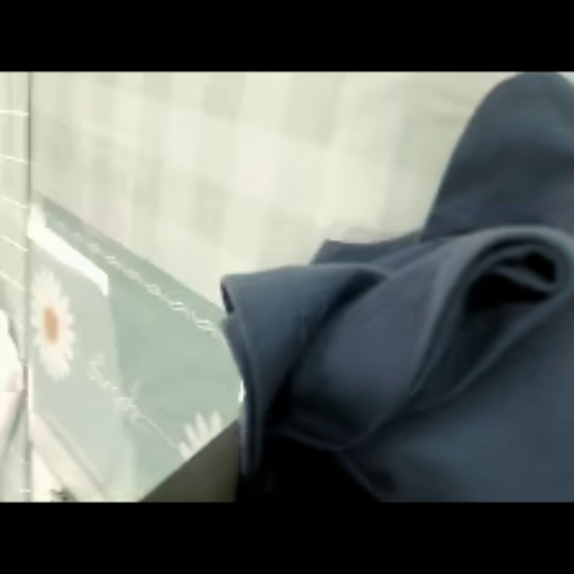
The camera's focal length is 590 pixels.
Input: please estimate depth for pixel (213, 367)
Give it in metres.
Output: Pixel (213, 367) sits about 0.418 m away.
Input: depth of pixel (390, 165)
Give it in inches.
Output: Somewhere near 10.8 in.
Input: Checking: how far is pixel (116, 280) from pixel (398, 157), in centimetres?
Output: ~31.1 cm
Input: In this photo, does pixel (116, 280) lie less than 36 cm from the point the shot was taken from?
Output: No
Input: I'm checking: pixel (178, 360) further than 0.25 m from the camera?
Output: Yes
